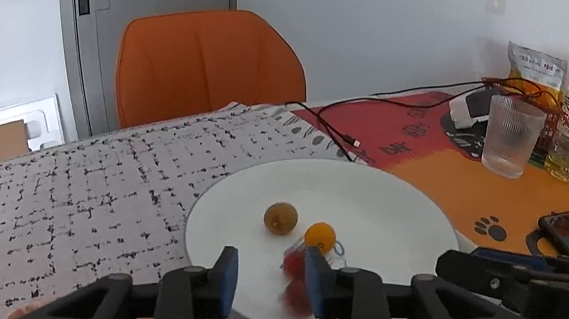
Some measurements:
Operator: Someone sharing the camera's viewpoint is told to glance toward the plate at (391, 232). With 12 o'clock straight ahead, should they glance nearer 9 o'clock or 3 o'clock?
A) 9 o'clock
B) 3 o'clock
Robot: B
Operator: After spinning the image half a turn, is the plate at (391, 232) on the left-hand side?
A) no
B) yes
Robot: B
